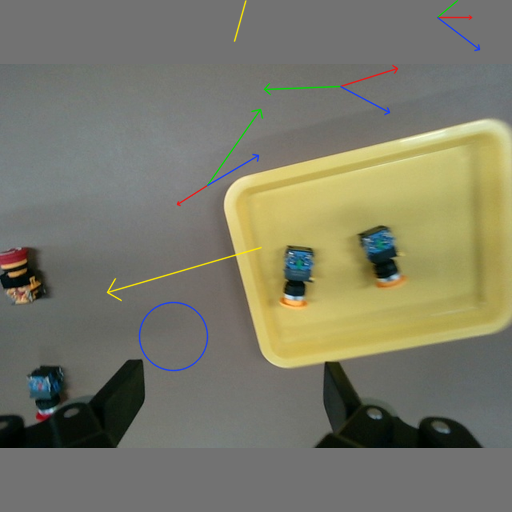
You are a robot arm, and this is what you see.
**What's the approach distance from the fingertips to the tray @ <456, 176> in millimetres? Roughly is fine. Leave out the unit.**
228

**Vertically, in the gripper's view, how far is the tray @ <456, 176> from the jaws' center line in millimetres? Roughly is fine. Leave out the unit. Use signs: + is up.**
+134

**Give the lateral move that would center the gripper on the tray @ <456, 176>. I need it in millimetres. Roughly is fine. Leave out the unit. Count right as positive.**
+257

